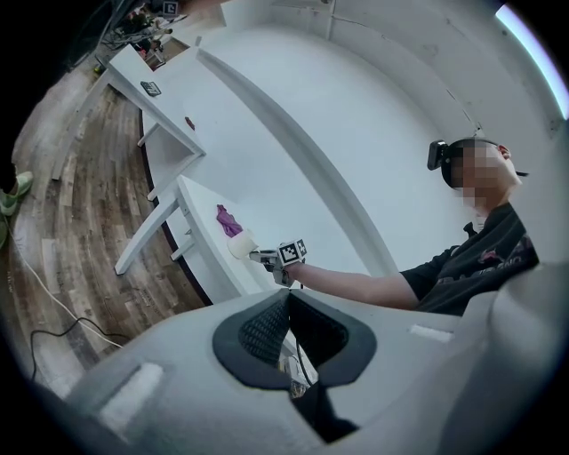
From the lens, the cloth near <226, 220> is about 52 centimeters away.
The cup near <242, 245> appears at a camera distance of 45 centimeters.
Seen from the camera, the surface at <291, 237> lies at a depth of 97 centimeters.
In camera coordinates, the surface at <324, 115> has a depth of 89 centimeters.
